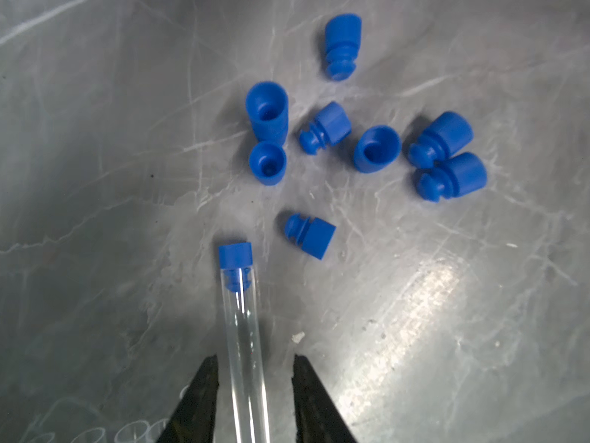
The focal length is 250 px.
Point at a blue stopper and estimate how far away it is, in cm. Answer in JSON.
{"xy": [447, 135], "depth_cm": 10.1}
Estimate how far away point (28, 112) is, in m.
0.140
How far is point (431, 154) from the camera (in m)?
0.104
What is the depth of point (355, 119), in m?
0.118
